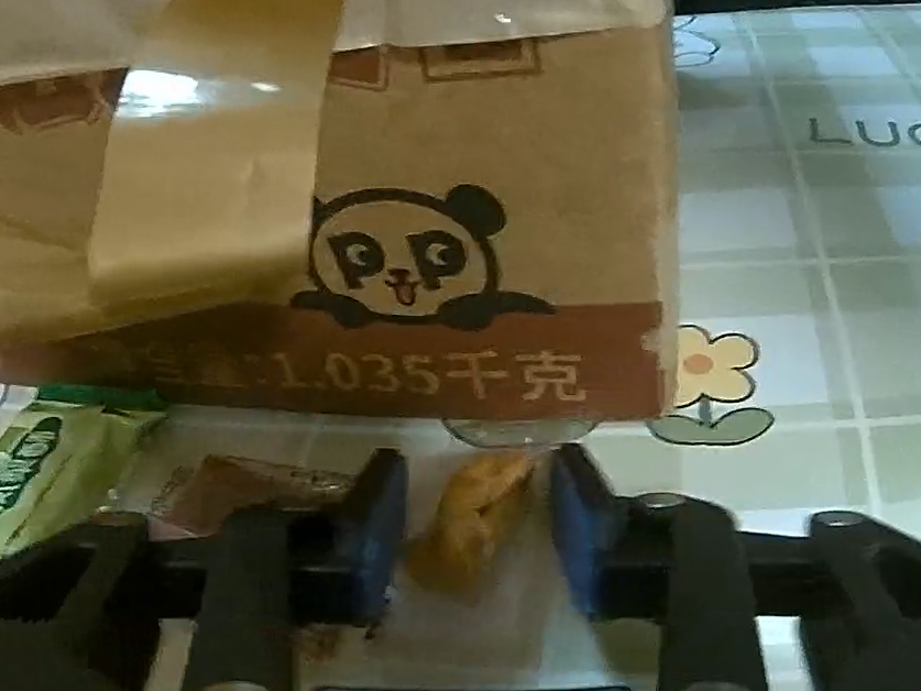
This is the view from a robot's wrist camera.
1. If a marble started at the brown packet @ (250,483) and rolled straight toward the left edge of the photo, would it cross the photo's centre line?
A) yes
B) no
B
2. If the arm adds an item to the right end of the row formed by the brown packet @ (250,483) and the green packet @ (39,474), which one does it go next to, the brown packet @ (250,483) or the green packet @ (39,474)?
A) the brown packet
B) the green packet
A
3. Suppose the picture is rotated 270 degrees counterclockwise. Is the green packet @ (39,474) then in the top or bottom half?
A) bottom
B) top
B
